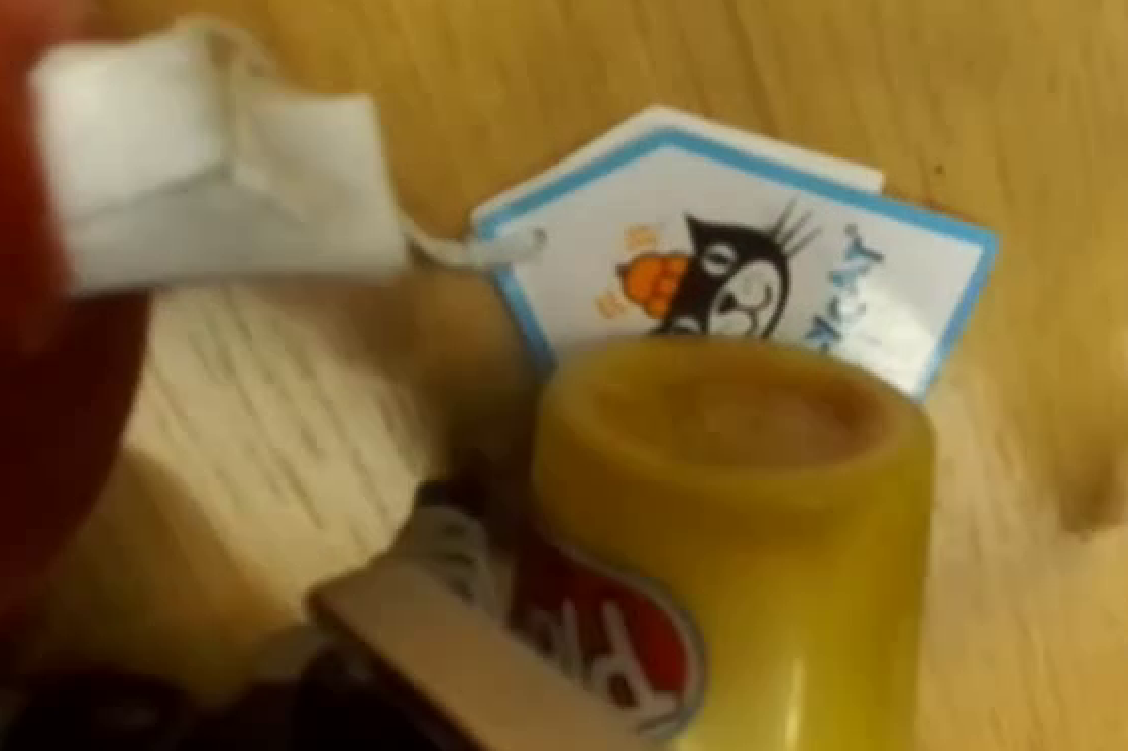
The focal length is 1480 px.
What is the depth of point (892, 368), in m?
0.156
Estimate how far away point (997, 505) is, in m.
0.168
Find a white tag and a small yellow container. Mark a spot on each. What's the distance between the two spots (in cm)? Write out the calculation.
White tag: pixel (709, 241), depth ≈ 14.7 cm
Small yellow container: pixel (735, 463), depth ≈ 12.9 cm
Offset in the image plane ≈ 2.1 cm
Depth offset = 14.7 − 12.9 = 1.8 cm
Straight-line distance = √(offset in the image plane² + depth offset²) = √(2.1² + 1.8²) = 2.8 cm
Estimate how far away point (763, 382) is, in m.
0.143
